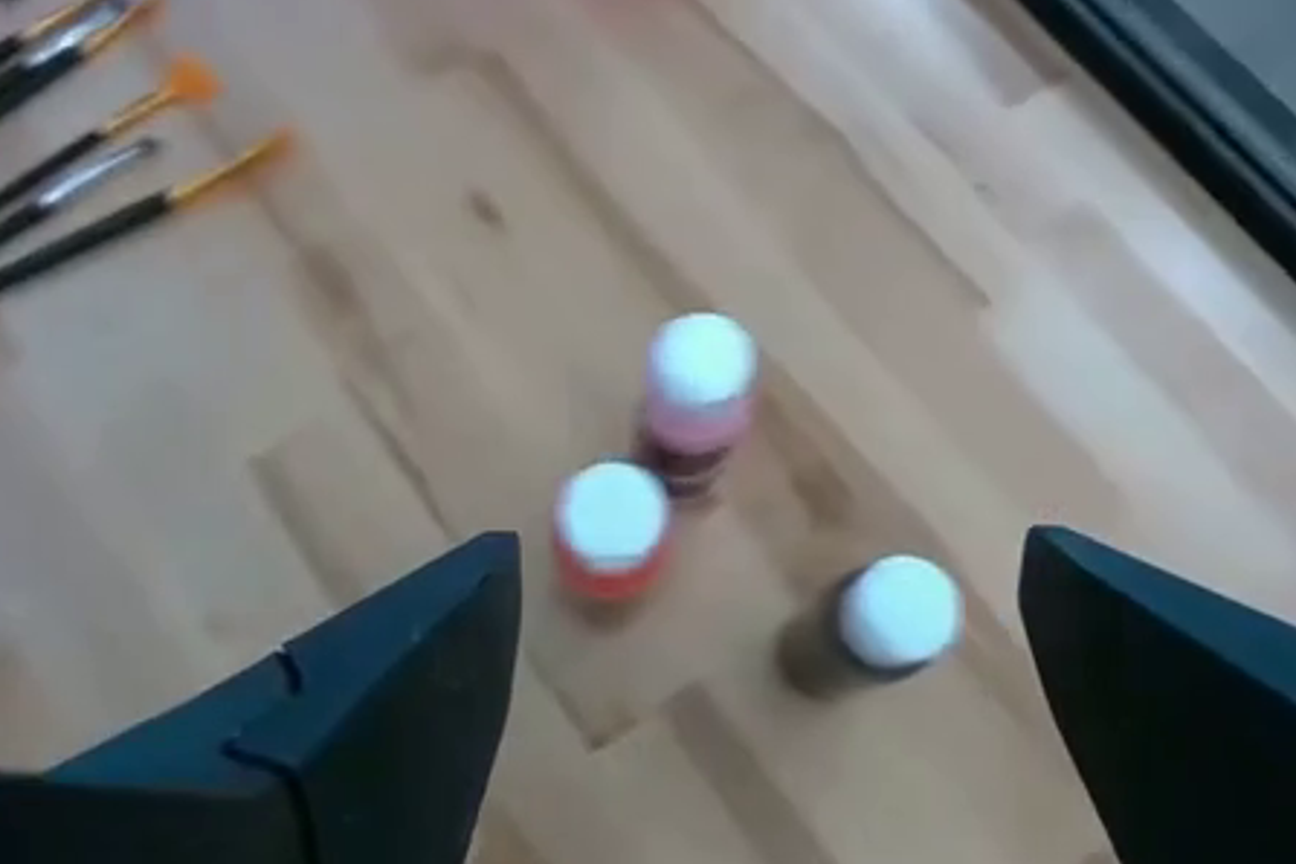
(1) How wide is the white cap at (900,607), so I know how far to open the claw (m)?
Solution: 0.031 m
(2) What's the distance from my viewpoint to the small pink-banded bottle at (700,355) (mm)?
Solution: 260 mm
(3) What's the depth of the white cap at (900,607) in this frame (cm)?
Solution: 24.1 cm
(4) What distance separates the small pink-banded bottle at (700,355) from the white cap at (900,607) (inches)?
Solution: 3.4 in
